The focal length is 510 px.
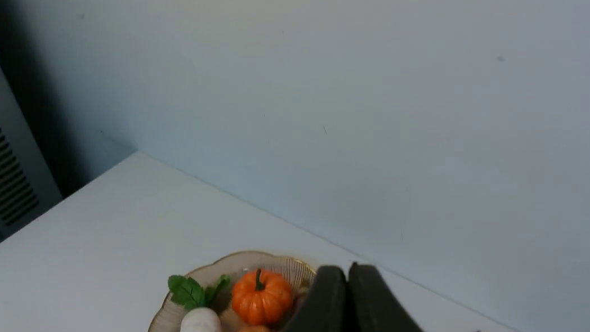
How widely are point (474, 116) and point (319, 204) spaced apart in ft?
1.066

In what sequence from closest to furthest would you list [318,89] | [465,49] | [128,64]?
[465,49], [318,89], [128,64]

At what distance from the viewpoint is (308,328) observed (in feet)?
0.284

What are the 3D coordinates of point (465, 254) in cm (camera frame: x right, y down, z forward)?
(22.0, 11.4, 64.5)

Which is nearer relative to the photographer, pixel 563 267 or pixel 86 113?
pixel 563 267

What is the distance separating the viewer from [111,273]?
2.698 feet

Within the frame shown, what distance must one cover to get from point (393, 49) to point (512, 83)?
126mm

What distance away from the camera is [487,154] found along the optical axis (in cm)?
53.1

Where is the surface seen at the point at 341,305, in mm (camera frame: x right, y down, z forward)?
(9, 26, 95)

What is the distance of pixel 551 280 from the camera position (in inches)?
22.93

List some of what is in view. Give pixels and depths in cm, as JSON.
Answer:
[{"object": "plate", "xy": [168, 324], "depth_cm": 70.1}]

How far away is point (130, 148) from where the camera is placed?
1.076m

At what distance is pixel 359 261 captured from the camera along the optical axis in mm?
789

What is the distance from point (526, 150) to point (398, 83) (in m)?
0.150

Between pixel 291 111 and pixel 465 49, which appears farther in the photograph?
pixel 291 111

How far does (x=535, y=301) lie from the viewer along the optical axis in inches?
24.31

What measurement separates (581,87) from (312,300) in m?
0.422

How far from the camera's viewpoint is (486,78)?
48.0 cm
